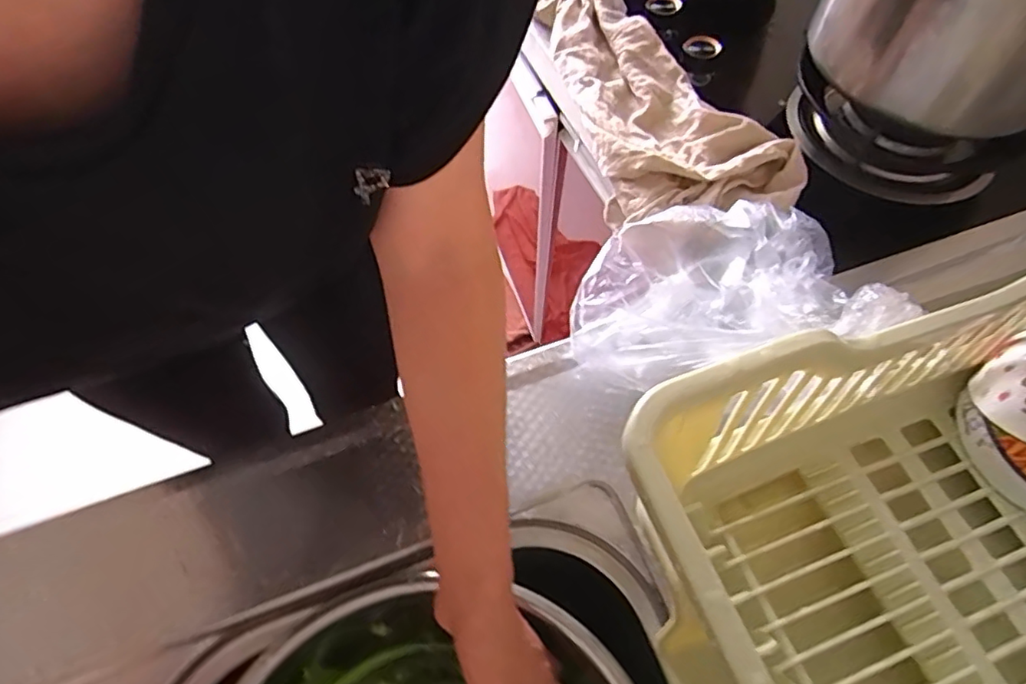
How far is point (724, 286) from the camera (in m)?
0.46
